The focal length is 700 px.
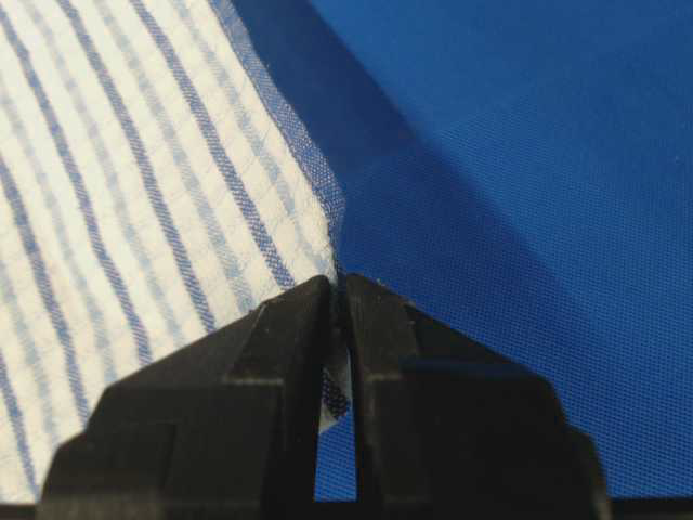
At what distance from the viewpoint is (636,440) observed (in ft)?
0.683

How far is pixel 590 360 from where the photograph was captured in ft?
0.718

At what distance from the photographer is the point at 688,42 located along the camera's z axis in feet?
0.856

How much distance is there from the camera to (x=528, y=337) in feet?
0.733

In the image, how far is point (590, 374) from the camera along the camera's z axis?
0.217 m

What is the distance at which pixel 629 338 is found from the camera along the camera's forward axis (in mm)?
220

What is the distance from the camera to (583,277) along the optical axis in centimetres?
23.0
